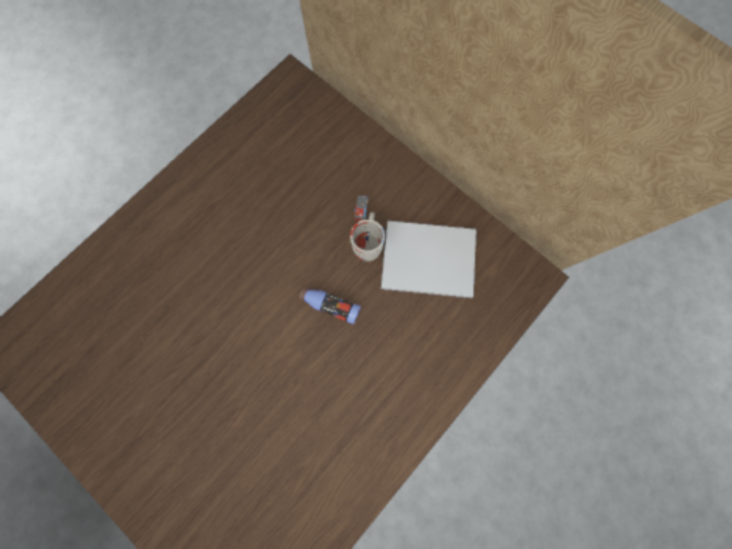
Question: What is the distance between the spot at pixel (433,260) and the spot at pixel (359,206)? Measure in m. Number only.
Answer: 0.224

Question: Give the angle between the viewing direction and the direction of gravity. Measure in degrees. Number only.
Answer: 12

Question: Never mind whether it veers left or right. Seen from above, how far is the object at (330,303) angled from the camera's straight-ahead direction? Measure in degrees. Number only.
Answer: 68

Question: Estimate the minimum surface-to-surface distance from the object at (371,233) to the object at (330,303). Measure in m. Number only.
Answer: 0.107

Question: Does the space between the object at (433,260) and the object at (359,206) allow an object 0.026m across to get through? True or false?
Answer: True

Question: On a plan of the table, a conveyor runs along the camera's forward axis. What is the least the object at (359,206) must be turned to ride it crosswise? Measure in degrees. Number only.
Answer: 82

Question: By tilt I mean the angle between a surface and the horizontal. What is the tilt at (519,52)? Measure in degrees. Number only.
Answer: 90

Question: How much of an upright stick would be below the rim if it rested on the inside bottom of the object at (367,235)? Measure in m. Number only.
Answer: 0.087

